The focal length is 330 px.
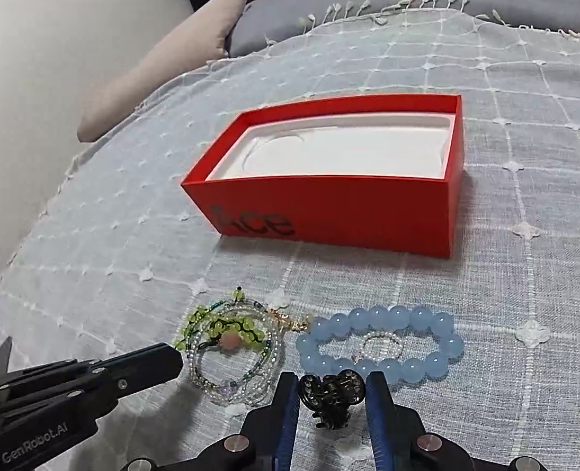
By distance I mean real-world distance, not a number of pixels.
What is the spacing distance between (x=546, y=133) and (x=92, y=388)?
353mm

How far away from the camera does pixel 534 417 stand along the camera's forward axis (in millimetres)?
93

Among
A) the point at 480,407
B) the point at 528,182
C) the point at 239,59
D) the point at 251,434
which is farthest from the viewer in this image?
the point at 239,59

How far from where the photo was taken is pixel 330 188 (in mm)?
168

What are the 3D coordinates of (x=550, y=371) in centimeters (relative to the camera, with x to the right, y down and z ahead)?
(11.7, 5.6, 10.2)

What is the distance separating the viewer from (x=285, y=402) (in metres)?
0.09

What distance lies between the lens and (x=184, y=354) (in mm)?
197

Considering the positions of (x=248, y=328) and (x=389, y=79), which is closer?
(x=248, y=328)

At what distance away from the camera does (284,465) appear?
0.227 feet

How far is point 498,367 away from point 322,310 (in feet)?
0.33

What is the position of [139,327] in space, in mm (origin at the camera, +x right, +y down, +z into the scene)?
(-122, 67, 234)

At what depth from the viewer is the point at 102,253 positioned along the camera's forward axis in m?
0.35

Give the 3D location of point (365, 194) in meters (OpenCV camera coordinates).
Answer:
(0.037, -0.021, 0.161)

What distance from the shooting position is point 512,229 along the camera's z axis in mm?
162

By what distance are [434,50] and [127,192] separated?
49.4 centimetres

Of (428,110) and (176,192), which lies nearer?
(428,110)

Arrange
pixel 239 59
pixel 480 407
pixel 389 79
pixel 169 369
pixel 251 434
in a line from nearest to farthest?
pixel 251 434 < pixel 480 407 < pixel 169 369 < pixel 389 79 < pixel 239 59

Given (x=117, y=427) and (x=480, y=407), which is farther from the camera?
(x=117, y=427)

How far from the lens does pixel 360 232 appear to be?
186 millimetres

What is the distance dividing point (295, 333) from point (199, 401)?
7.1 cm

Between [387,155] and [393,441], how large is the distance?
159 millimetres

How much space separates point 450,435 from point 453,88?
1.081 feet

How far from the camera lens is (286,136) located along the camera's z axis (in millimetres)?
248
